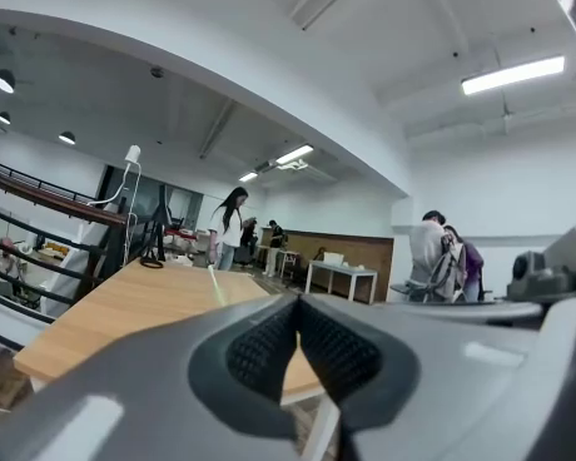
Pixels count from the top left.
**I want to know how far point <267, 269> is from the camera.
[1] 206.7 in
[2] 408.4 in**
1

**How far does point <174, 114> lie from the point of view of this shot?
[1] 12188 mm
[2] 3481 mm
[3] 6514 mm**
2

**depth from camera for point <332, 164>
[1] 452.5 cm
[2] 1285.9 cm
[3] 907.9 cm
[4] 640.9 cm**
1

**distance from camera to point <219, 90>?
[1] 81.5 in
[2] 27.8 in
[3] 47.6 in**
3

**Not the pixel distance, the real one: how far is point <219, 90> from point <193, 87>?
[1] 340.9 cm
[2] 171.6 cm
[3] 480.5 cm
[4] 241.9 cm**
4

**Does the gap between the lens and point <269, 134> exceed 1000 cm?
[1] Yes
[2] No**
2

